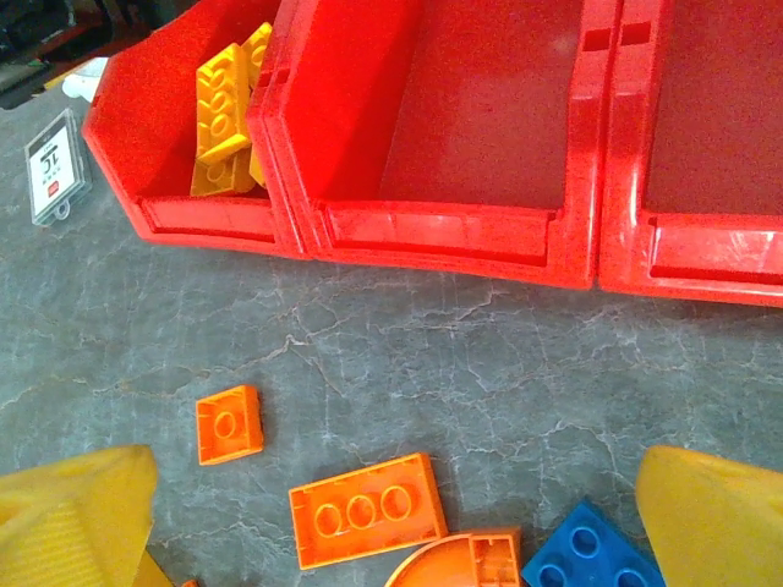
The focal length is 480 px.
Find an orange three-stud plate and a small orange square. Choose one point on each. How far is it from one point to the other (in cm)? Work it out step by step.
Orange three-stud plate: at (365, 506), depth ≈ 19.5 cm
Small orange square: at (229, 423), depth ≈ 23.7 cm
Gap in the image plane ≈ 7.4 cm
Depth gap = 23.7 − 19.5 = 4.2 cm
Straight-line distance = √(gap in the image plane² + depth gap²) = √(7.4² + 4.2²) = 8.5 cm
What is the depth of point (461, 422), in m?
0.198
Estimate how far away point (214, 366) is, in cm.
26.2
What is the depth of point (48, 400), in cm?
31.5
